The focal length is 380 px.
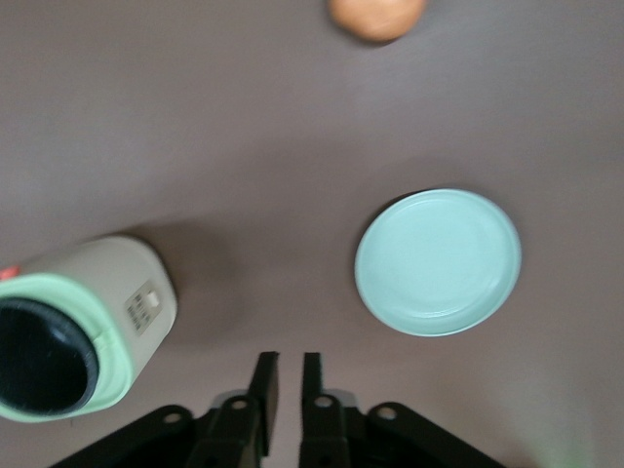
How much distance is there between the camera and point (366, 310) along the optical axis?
1.711ft

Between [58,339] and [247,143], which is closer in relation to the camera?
[58,339]

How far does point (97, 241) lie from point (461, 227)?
458 millimetres

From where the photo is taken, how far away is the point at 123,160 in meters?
0.475

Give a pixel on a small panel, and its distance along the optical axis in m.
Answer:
(143, 311), 0.433 m

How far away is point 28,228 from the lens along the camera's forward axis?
514 mm

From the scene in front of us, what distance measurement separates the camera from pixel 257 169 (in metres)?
0.468

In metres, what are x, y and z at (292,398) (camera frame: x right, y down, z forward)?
(-0.036, 0.253, 0.579)

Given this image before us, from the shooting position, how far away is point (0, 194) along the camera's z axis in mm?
501

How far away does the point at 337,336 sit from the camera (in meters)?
0.538

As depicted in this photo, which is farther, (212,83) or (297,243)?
(297,243)

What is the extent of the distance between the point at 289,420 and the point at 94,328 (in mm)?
355

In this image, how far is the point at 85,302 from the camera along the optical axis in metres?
0.358

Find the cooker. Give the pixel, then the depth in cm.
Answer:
(93, 312), 36.1 cm

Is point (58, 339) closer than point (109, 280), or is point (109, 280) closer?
point (58, 339)

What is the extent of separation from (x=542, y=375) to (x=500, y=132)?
35.9 centimetres

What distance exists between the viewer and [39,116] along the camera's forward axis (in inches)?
18.26

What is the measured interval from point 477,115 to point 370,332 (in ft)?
1.034

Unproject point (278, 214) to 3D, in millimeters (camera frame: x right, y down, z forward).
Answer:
(-49, -27, 485)
